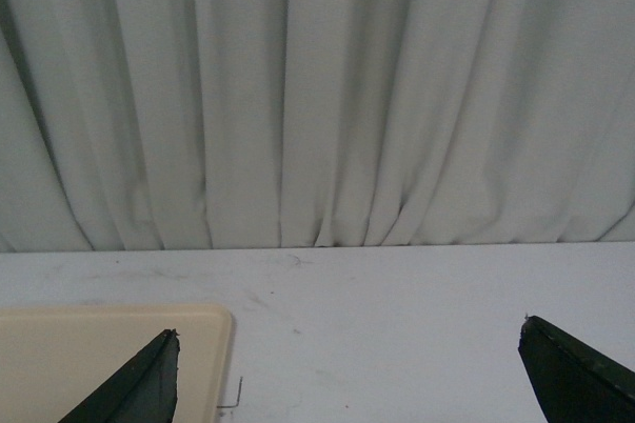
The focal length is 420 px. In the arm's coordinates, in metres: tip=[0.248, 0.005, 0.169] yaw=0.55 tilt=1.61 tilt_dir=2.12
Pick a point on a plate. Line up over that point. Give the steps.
Plate: pixel (66, 369)
Where the gripper would land: below the image
Offset right in the image ≈ -0.250 m
Offset up in the image ≈ 0.234 m
Image right, in the arm's axes = (cos(yaw), sin(yaw)) = (cos(0.55), sin(0.55)) = (0.853, 0.523)
Image up, in the arm's axes = (-sin(yaw), cos(yaw)) = (-0.523, 0.853)
Move = offset right × image right + offset up × image up = -0.250 × (0.853, 0.523) + 0.234 × (-0.523, 0.853) = (-0.336, 0.069) m
New position = tip + move = (0.248, 0.005) + (-0.336, 0.069) = (-0.088, 0.074) m
Length of the move = √((-0.336)² + 0.069²) = 0.343 m
Lined up before moving (within 0.02 m)? 0.343 ≥ 0.02, so no
